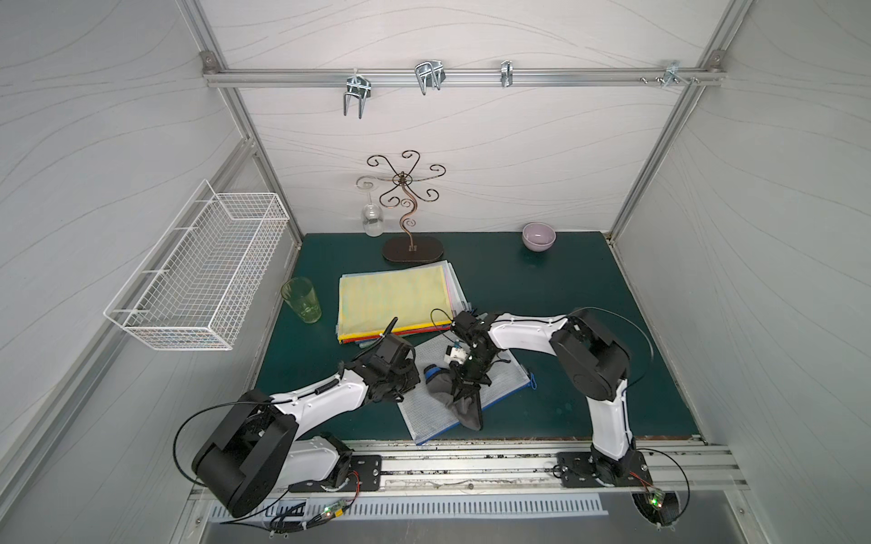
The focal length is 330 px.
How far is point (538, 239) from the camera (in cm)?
119.8
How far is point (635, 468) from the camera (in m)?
0.754
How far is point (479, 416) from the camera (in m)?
0.829
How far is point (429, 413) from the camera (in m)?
0.837
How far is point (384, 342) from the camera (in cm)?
71.1
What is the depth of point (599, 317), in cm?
54.7
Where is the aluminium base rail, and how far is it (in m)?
(677, 469), 0.689 m
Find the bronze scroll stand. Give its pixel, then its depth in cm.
(399, 250), 118.0 cm
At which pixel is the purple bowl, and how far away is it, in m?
(537, 236), 1.202 m
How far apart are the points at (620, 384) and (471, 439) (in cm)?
40.2
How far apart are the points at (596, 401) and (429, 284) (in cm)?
65.4
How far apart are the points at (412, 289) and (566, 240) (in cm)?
56.0
